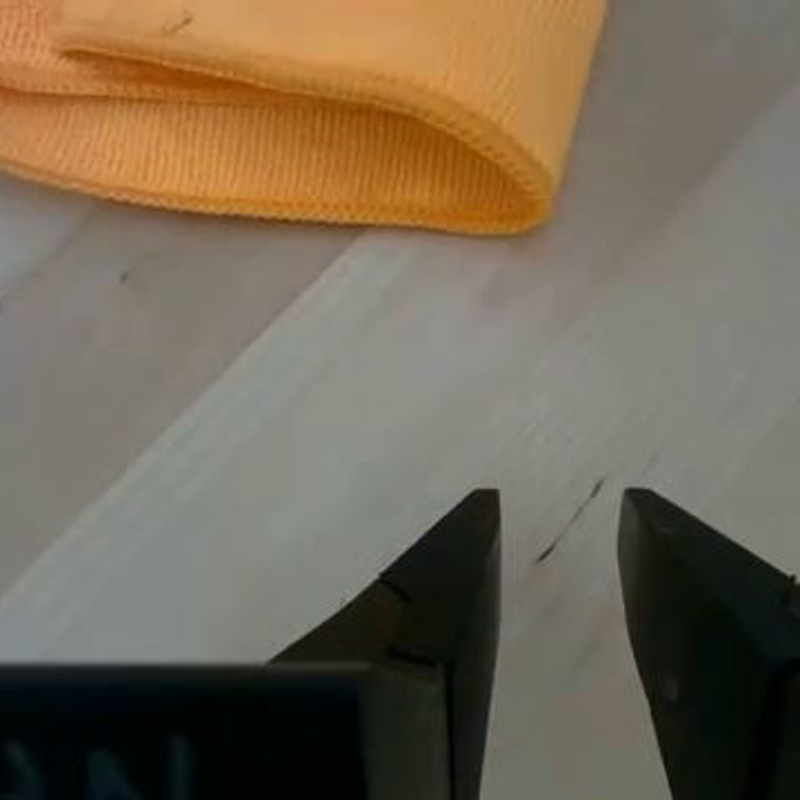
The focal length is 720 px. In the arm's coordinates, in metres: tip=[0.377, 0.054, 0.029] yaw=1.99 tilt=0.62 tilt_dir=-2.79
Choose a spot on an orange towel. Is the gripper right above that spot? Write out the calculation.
Orange towel: at (203, 81)
Going straight down, the gripper lands at: (535, 547)
Error right in the picture ≈ -0.067 m
Error up in the picture ≈ 0.091 m
Picture right, in the arm's axes = (cos(yaw), sin(yaw)) = (cos(1.99), sin(1.99)) = (-0.407, 0.913)
Picture up, in the arm's axes = (-sin(yaw), cos(yaw)) = (-0.913, -0.407)
Move = error right × picture right + error up × picture up = -0.067 × (-0.407, 0.913) + 0.091 × (-0.913, -0.407) = (-0.056, -0.098) m
Goal = tip + move = (0.377, 0.054) + (-0.056, -0.098) = (0.321, -0.044) m
Length of the move = √((-0.056)² + (-0.098)²) = 0.113 m
Lined up (within 0.02 m)? 0.113 ≥ 0.02, so no
